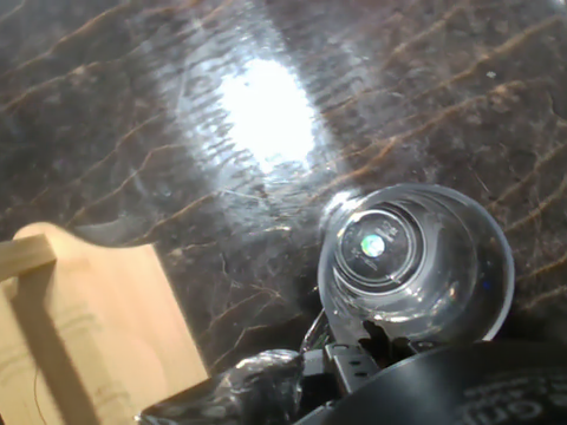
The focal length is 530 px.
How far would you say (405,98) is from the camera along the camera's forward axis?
38.0 cm

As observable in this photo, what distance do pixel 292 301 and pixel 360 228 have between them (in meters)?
0.073

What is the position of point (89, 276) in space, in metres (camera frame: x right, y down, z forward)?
(-0.140, 0.046, 0.383)

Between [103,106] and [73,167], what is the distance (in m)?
0.049

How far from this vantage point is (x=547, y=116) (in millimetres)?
380

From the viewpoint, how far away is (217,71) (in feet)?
1.247

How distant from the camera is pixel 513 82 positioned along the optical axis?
379 millimetres

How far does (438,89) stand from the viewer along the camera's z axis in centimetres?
38.0

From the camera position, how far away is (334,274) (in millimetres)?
377

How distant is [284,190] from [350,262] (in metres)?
0.070

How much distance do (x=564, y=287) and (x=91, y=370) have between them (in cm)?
34.3

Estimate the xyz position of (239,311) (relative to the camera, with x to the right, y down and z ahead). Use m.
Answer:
(-0.032, 0.072, 0.389)

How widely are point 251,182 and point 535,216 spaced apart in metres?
0.203

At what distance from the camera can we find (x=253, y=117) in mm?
382

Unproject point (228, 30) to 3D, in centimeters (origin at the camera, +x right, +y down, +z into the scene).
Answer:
(-3.9, -12.9, 37.9)

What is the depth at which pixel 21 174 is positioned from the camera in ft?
1.264

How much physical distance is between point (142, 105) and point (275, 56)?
10.2 centimetres

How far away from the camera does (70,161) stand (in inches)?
15.13
